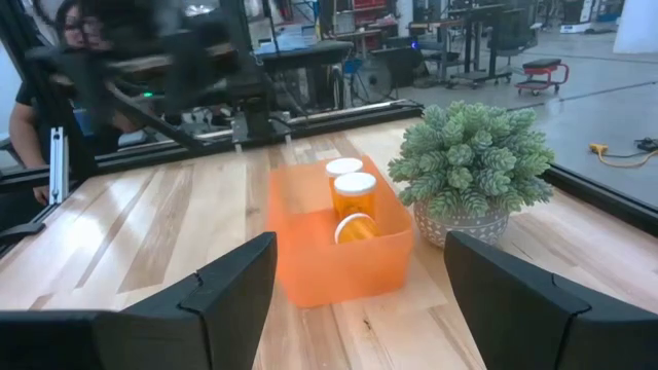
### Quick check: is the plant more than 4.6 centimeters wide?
yes

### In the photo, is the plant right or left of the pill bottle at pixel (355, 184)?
right

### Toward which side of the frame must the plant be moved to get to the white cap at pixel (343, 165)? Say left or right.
left

